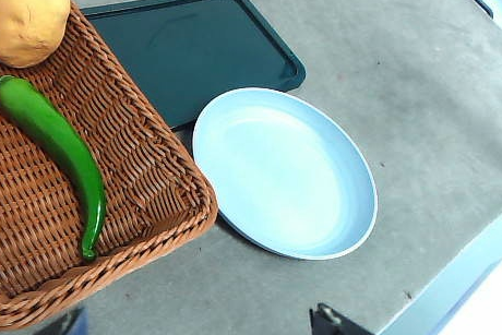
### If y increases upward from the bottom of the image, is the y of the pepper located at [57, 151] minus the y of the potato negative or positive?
negative

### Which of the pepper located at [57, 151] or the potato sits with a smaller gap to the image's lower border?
the pepper

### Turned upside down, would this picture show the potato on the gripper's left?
no

